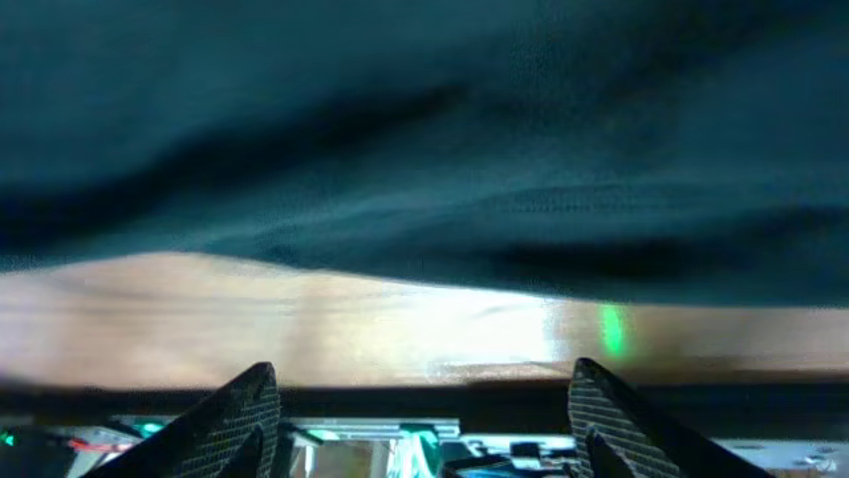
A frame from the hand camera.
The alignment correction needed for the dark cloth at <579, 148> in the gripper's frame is 40 mm right and 46 mm up.
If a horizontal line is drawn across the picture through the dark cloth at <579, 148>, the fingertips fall below it.
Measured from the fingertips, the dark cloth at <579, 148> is 72 mm away.
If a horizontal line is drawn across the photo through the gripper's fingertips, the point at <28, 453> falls below it.
